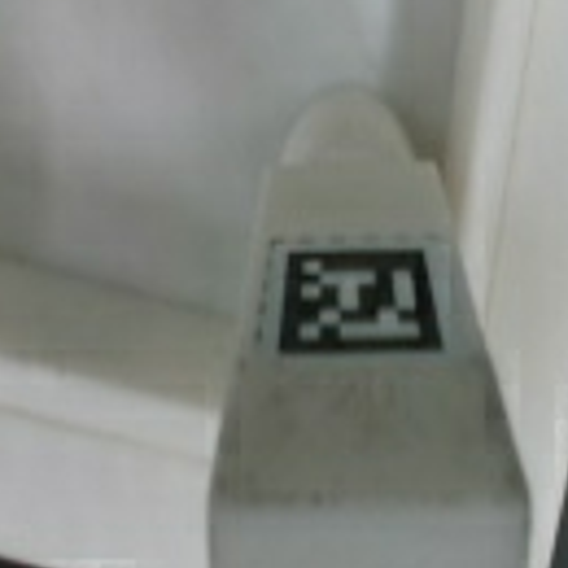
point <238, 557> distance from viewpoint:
6 cm.
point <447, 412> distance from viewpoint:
7 cm.
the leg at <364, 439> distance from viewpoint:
7 cm.
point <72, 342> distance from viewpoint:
14 cm.
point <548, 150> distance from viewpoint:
12 cm.
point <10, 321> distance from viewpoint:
15 cm.
